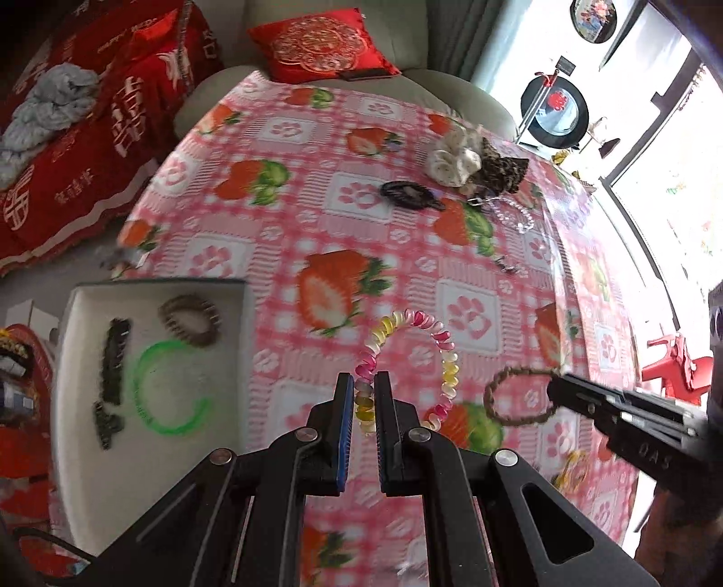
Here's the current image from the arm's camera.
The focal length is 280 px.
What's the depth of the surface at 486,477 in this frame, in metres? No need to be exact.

That's 0.07 metres.

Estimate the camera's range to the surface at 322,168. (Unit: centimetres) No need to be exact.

I'd say 31 centimetres.

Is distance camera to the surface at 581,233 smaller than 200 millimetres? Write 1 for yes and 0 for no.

0

